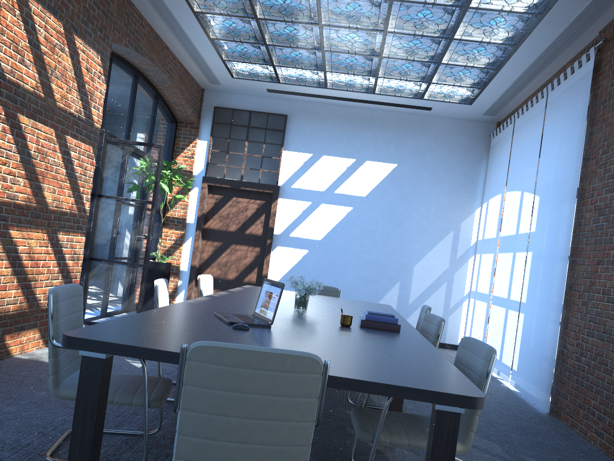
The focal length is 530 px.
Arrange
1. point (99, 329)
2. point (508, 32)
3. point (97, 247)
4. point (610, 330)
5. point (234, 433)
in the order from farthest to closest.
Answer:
point (97, 247) → point (508, 32) → point (610, 330) → point (99, 329) → point (234, 433)

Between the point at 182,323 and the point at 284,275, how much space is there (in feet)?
21.2

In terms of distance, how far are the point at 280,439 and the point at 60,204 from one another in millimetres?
4255

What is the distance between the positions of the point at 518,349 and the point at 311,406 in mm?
5163

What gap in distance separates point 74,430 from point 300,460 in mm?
1028

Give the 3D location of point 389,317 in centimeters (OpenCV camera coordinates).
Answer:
(60, 48, 390)

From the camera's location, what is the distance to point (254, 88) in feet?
29.9

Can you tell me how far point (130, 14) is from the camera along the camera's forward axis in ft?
20.8

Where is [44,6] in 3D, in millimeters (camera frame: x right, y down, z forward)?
(-2295, -2135, 4638)

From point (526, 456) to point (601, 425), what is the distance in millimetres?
934

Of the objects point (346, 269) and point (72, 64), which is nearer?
point (72, 64)

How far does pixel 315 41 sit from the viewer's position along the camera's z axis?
6.81m

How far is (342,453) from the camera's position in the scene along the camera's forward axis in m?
3.55

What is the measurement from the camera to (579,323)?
16.7 feet

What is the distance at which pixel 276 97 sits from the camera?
373 inches

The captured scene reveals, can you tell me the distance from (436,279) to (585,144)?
4124 mm

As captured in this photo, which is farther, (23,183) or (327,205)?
(327,205)

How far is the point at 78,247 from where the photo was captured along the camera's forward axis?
5795 millimetres

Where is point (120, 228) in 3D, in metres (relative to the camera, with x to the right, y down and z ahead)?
(-2.44, -0.30, 6.97)

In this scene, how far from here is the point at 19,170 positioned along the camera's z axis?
4.60 m

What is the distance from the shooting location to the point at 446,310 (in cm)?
924

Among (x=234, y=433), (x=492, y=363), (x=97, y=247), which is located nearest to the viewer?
(x=234, y=433)

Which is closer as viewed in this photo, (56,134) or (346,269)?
(56,134)
